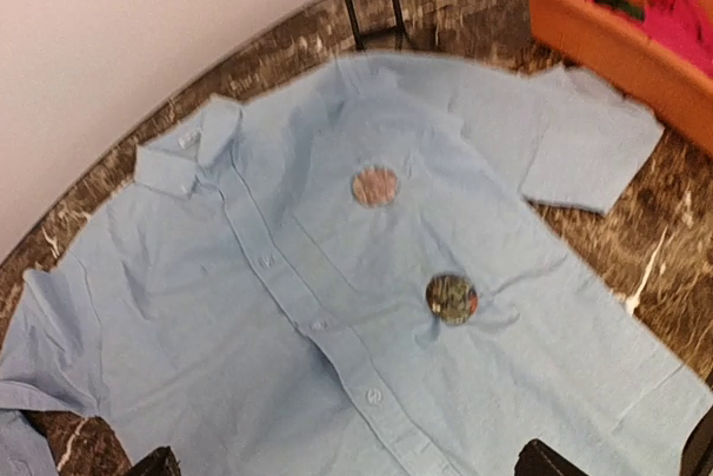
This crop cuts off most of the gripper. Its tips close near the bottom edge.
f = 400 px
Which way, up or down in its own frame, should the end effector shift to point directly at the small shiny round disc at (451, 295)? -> down
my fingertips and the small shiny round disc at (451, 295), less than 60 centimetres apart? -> yes
